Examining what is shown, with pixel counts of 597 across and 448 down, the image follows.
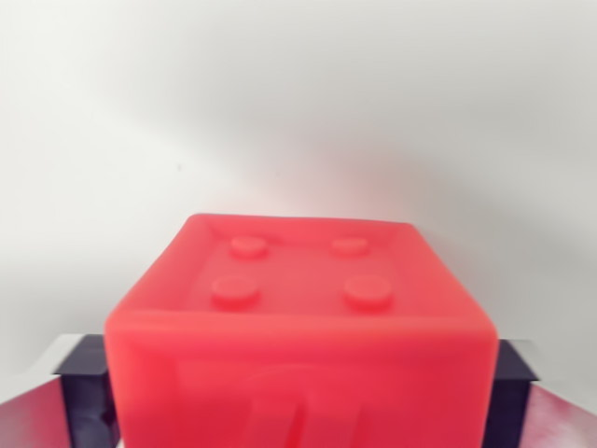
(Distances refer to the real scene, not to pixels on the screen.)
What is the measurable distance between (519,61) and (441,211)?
0.115 ft

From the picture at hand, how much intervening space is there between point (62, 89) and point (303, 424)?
3.28 inches

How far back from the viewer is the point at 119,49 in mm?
99

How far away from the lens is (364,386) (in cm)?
7.0

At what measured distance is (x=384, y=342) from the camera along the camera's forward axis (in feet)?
0.224

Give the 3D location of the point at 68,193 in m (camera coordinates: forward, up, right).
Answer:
(0.108, 0.007, -0.054)

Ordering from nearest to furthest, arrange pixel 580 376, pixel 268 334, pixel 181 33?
pixel 268 334, pixel 181 33, pixel 580 376

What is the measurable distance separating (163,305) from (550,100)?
8.9 centimetres

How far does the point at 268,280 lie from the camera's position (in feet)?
0.276

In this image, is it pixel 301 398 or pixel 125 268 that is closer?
pixel 301 398

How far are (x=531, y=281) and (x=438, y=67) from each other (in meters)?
0.055

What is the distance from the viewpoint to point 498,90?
0.101 m

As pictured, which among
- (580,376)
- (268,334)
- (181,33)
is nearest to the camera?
(268,334)

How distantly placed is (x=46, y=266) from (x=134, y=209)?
26 millimetres

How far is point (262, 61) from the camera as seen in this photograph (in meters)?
0.099

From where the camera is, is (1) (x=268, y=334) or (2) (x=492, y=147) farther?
(2) (x=492, y=147)

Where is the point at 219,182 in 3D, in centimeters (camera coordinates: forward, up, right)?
(10.7, 1.0, -2.0)

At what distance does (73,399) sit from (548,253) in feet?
0.344

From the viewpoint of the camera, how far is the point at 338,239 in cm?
10.1

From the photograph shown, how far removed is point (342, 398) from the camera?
7.1cm

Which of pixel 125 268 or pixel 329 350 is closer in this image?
pixel 329 350

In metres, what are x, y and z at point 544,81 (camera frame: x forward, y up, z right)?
(0.101, 0.030, 0.050)

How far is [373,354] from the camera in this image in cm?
6.9
